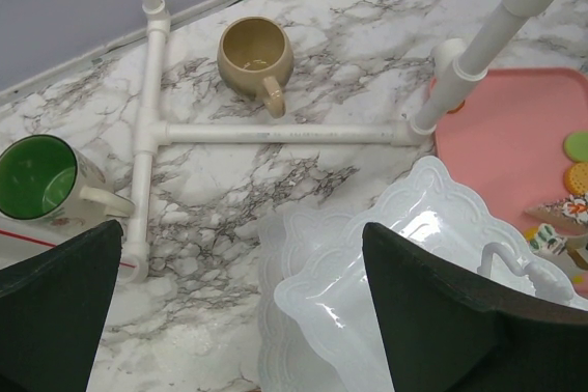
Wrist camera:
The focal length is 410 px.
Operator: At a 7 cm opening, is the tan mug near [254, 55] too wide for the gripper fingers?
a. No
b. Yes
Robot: b
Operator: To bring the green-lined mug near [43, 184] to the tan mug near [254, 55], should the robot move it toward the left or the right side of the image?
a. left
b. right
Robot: b
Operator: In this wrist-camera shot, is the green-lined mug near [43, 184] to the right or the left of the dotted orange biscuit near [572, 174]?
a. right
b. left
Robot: b
